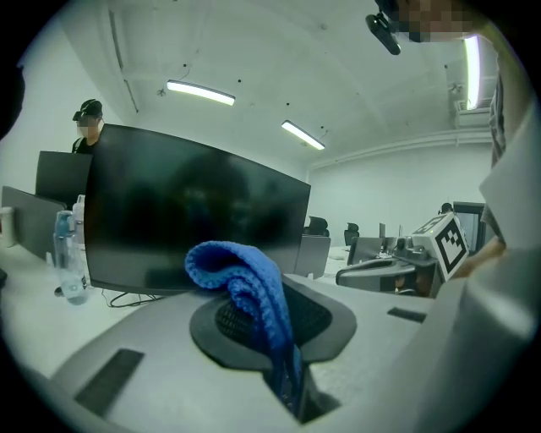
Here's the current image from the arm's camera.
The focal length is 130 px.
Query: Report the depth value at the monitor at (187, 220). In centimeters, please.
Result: Approximately 24.6 centimeters
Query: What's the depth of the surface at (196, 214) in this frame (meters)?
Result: Approximately 0.255 meters
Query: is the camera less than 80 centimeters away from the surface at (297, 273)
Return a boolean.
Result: True
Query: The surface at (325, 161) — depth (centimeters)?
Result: Approximately 346.1 centimeters
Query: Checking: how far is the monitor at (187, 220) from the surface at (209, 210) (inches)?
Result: Approximately 2.1 inches
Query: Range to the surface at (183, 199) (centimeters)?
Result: Approximately 23.6 centimeters
